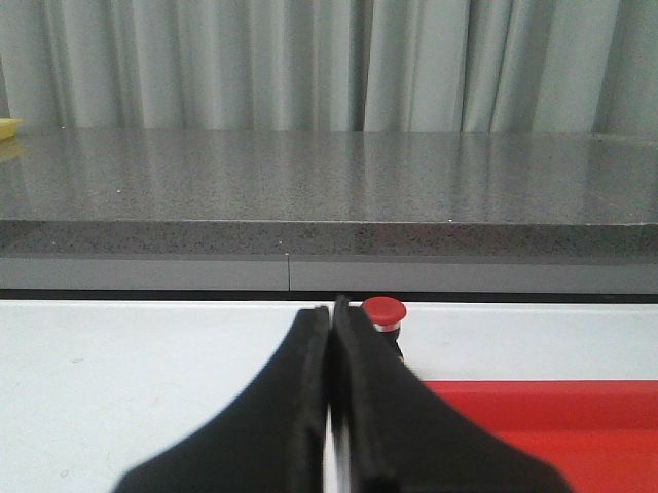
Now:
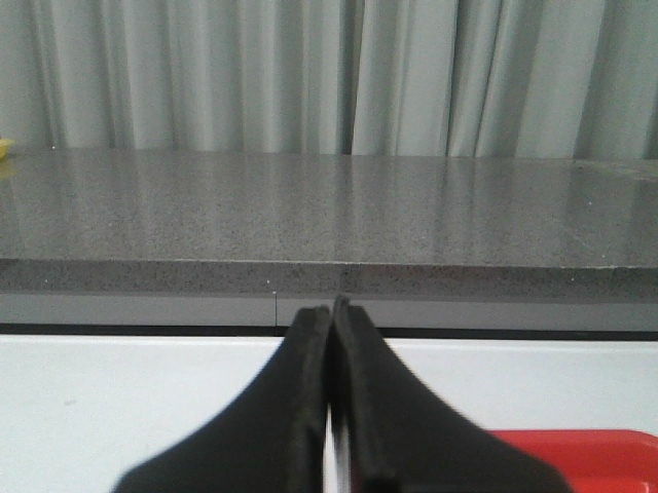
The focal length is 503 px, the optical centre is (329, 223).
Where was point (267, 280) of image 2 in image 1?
[280, 241]
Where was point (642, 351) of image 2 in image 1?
out of view
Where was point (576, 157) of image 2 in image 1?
[594, 131]
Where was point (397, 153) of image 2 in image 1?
[410, 130]
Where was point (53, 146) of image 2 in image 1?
[63, 127]
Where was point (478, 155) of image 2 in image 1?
[493, 130]
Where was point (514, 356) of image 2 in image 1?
[537, 318]
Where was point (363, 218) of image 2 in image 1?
[377, 184]
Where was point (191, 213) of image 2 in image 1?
[201, 181]
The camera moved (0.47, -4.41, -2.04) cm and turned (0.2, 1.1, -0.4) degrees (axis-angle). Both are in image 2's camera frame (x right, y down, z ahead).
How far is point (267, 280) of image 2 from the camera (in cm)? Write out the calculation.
In image 1: (280, 241)
Lens distortion: small
Without the rotation = (280, 241) rotated by (-0.2, -1.1, 0.4) degrees = (270, 242)
Shift in y = 242 - 280 = -38 px
Pixels from centre = 242 - 223 = 19 px
Depth = (focal length × move down - pixels from centre × move ahead) / shift = (503 × (-4.41) - 19 × (-2.04)) / (-38) = (-2218.23 - (-38.76)) / (-38) = -2179.47 / (-38) = 57.4 cm
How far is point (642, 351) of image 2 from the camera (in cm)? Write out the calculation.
In image 1: out of view, so can't triangulate
Estimated depth ≈ 57.9 cm
